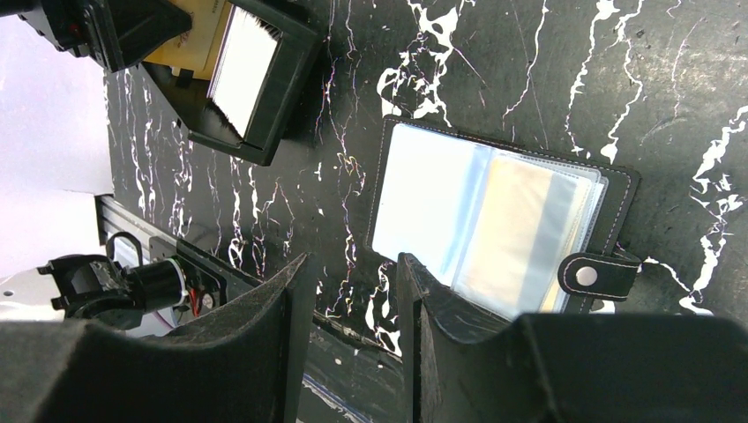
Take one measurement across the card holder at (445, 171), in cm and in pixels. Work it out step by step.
Real size ≈ 16.5 cm
Edges: (374, 199), (637, 260)
Apparent size = sqrt((637 - 374)^2 + (260 - 199)^2) = 270 px
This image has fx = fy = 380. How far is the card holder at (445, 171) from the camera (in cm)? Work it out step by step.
Distance = focal length * real size / apparent size = 380 * 16.5 / 270 = 23.2 cm
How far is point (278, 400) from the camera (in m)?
0.091
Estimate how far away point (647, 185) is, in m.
0.186
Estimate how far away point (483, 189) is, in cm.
22.9
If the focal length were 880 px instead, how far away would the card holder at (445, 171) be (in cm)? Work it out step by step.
Distance = focal length * real size / apparent size = 880 * 16.5 / 270 = 53.8 cm
